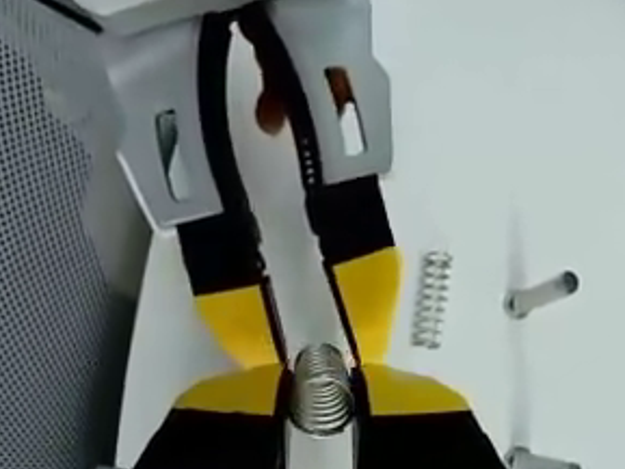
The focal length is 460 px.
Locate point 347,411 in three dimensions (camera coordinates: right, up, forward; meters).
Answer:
(0.009, -0.048, 0.116)

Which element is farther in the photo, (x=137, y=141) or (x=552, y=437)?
(x=552, y=437)

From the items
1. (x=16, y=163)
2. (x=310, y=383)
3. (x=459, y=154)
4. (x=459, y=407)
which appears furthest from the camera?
(x=459, y=154)

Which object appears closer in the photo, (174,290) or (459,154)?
(174,290)

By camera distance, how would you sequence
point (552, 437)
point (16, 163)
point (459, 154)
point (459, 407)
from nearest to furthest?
1. point (459, 407)
2. point (16, 163)
3. point (552, 437)
4. point (459, 154)

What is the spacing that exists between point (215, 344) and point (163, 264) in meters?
0.054

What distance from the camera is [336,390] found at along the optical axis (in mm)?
119

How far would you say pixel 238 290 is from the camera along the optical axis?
0.436 feet

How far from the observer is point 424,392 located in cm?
9.6

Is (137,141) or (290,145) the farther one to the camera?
(290,145)

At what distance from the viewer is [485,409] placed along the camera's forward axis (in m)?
0.224

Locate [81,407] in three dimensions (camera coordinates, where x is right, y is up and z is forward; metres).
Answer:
(-0.132, -0.105, 0.229)

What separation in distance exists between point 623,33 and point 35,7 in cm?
45.6

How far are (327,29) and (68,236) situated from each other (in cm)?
18.2

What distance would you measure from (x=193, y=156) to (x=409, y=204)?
0.533 ft

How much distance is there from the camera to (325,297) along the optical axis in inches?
9.59

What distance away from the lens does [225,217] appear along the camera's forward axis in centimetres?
13.1

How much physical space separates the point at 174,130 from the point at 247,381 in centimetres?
7.4

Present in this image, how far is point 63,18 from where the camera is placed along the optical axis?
19.7 centimetres

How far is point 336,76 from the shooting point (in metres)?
0.129

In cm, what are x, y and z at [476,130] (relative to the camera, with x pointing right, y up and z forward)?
(10.7, 6.5, 28.0)

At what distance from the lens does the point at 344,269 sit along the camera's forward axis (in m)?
0.134

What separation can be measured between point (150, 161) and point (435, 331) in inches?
6.83
